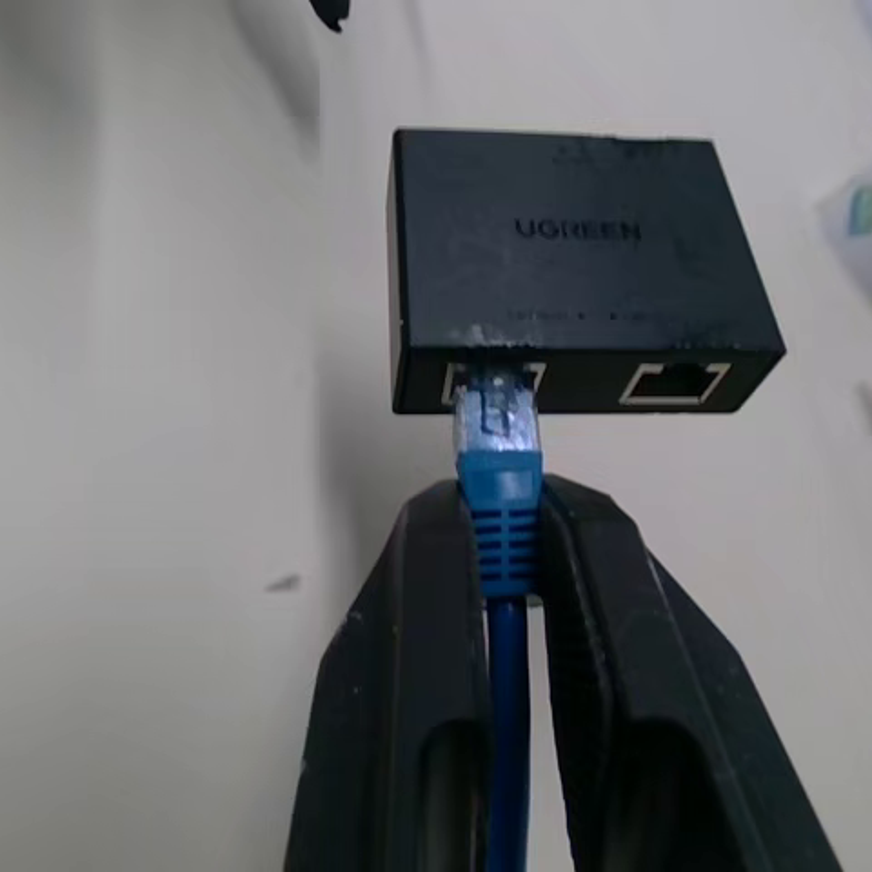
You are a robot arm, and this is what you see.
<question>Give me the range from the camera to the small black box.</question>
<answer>103 mm</answer>
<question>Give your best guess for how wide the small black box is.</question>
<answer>55 mm</answer>
